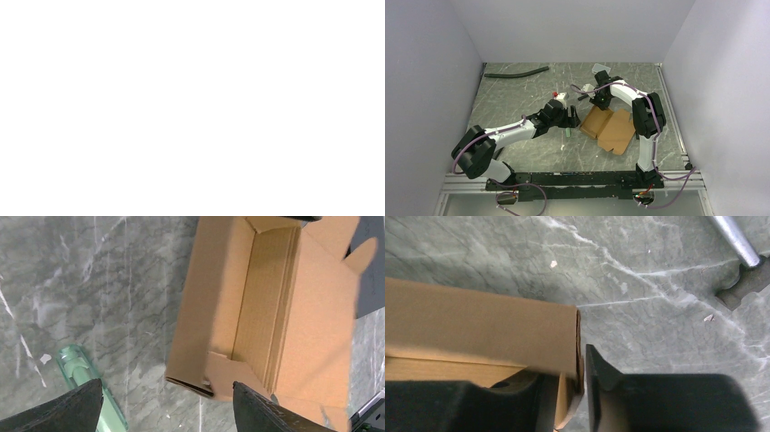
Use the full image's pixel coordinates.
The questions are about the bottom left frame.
- Quick one: lateral offset from the jaws to the dark slab near (374, 284)?
- right: 29.1 cm
- What's the approach distance from the fingertips to the dark slab near (374, 284)?
- 23.6 cm
